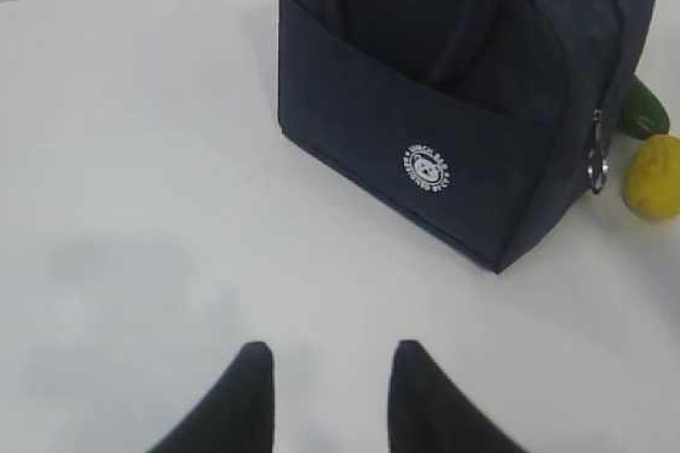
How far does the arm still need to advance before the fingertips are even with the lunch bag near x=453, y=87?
About 234 millimeters, forward only.
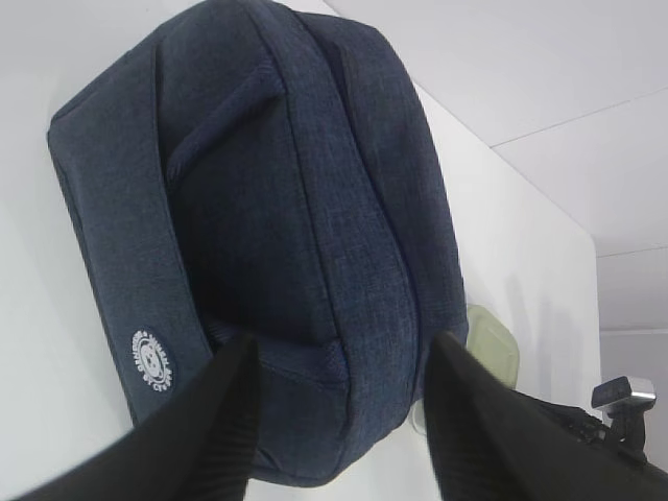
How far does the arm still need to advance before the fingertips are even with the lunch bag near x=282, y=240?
About 86 millimeters, forward only.
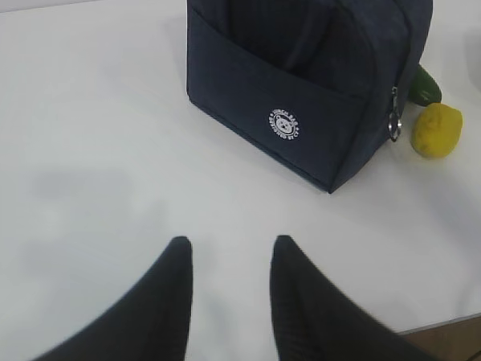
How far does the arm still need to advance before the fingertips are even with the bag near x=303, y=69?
About 232 millimeters, forward only.
